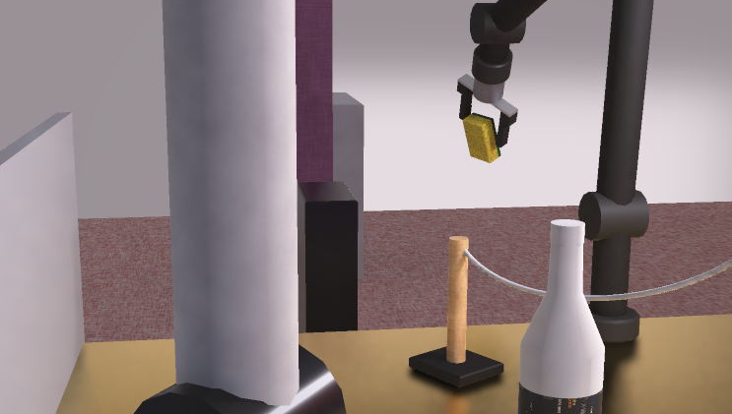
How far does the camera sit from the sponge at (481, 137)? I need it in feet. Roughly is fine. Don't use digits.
Six feet
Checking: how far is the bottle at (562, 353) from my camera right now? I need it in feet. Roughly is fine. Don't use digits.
Three feet
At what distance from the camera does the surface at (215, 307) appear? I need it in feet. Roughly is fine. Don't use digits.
Two feet
